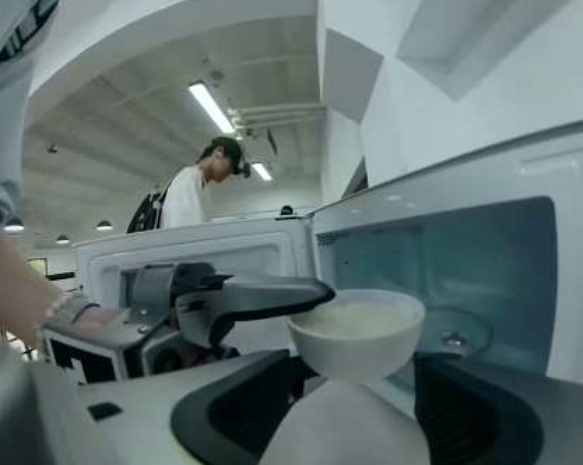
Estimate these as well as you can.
Q: Which is farther away in this picture, the spot at <483, 306> or the spot at <295, 310>? Tell me briefly.
A: That's the spot at <483, 306>.
Q: Which is farther away in this picture, the spot at <460, 349> or the spot at <487, 292>? Tell me briefly.
A: That's the spot at <487, 292>.
Q: Which is farther away in this picture, the spot at <202, 282> or the spot at <434, 115>? Tell me briefly.
A: That's the spot at <434, 115>.
Q: How far does the camera sit from the spot at <383, 285>? A rough figure will do. Tell me briefly.
A: 36 centimeters from the camera.
Q: Estimate the true distance between the spot at <487, 292> and the spot at <434, 115>. A rough figure will do. Tell me briefly.
A: Around 44 centimeters.
Q: Measure the straight-line distance from the spot at <460, 349> to the spot at <295, 310>. A rough figure will do. Tell me briefly.
A: Straight line: 23 centimeters.
Q: Estimate the true distance between the spot at <202, 282> and the spot at <383, 285>. A rough figure will do. Tell me briefly.
A: Somewhere around 32 centimeters.
